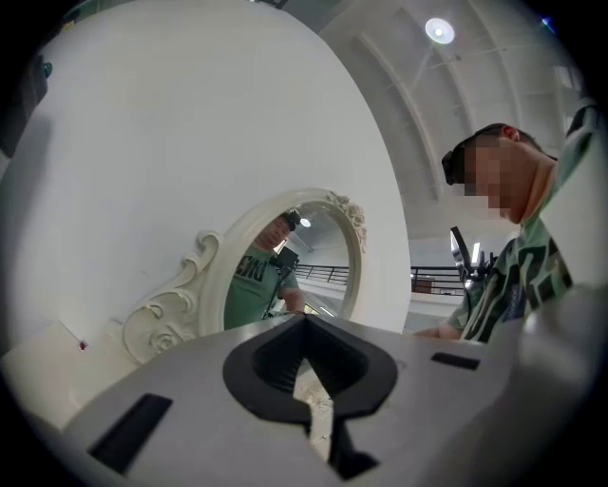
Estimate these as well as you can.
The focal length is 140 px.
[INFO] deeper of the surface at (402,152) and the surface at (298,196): the surface at (402,152)
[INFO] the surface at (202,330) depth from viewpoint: 8 inches
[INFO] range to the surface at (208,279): 9 inches
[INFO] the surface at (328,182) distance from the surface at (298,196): 8 inches
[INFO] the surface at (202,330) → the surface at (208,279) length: 4 inches
